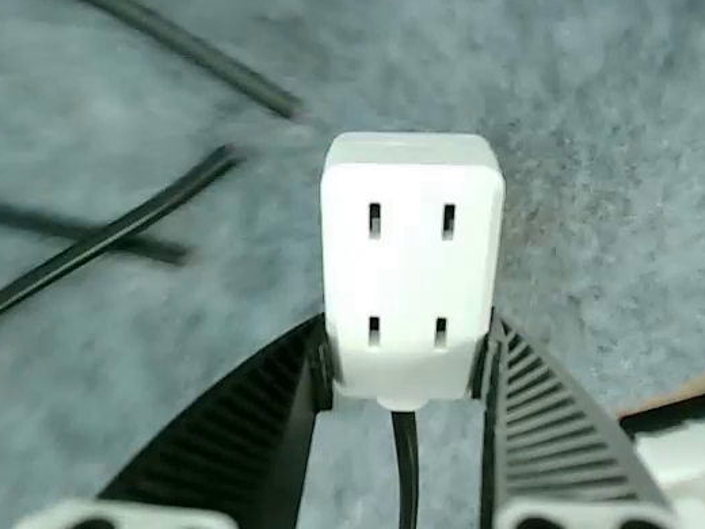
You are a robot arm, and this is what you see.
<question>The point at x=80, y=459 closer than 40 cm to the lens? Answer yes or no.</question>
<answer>yes</answer>
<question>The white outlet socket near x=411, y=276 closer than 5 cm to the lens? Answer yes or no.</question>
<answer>no</answer>
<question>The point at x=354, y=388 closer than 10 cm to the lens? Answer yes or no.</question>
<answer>no</answer>
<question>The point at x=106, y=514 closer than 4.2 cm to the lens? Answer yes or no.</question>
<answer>no</answer>
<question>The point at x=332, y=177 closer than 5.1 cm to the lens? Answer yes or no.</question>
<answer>no</answer>
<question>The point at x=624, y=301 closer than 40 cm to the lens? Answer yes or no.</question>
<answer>yes</answer>
